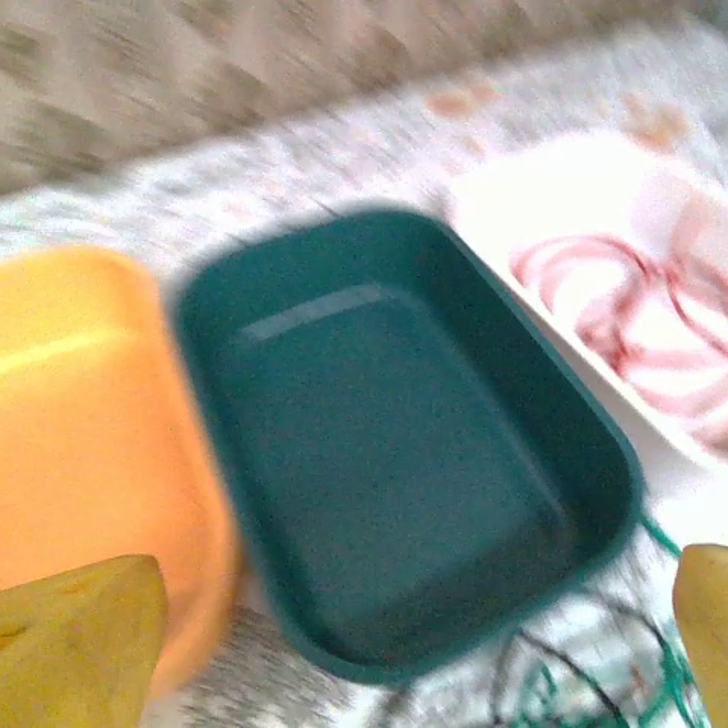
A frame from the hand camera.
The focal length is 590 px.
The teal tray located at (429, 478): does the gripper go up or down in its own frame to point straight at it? down
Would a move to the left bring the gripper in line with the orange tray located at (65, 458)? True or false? True
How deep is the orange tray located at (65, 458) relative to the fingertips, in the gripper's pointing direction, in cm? 19
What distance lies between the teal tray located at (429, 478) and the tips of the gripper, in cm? 22
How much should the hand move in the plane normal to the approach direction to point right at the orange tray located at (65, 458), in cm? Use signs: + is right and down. -19, 11
